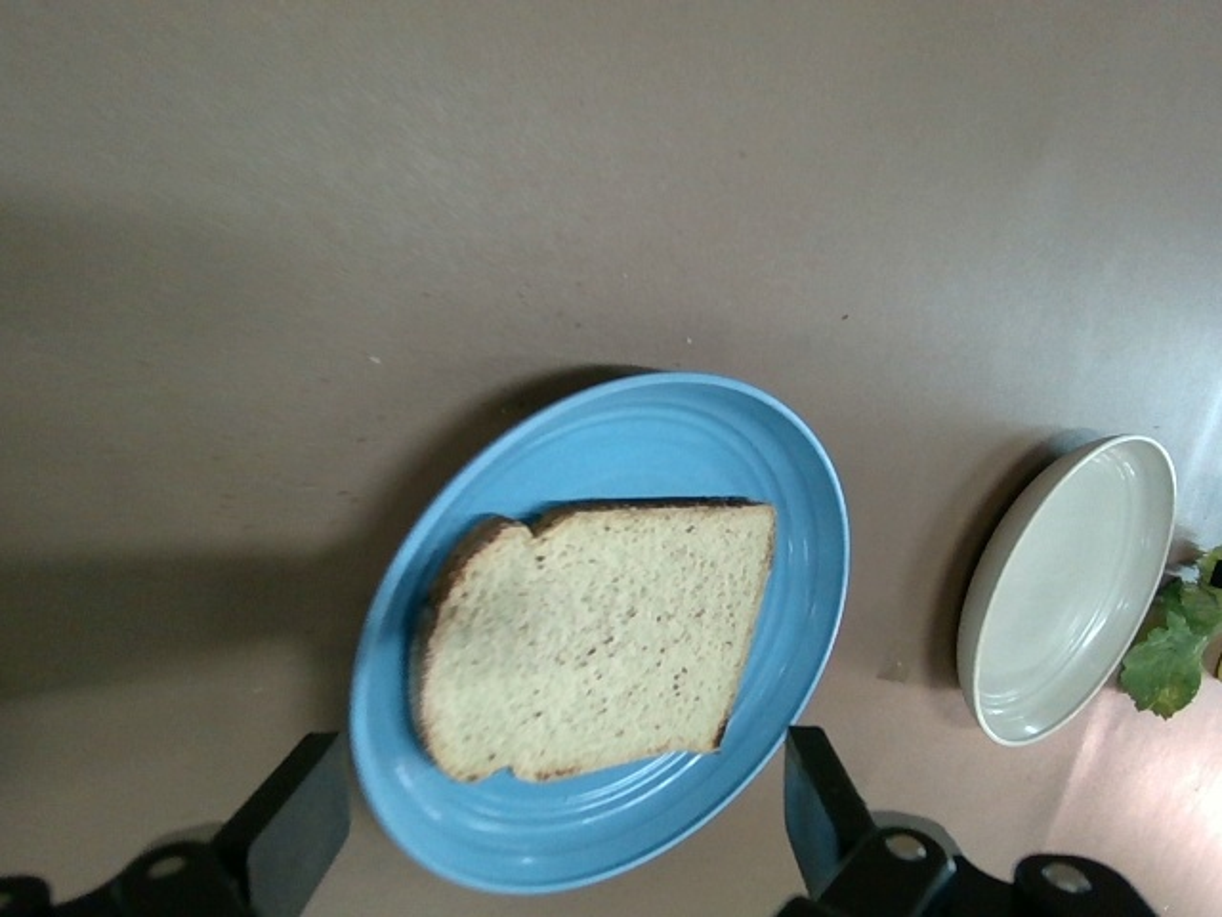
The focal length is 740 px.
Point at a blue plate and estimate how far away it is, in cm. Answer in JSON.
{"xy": [663, 434], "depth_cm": 26.0}
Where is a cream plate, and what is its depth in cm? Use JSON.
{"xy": [1066, 577], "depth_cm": 46.4}
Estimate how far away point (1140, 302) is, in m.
0.423
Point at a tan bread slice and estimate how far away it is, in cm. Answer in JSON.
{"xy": [583, 644], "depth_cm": 25.6}
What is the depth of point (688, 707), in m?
0.292
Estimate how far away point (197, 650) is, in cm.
20.8
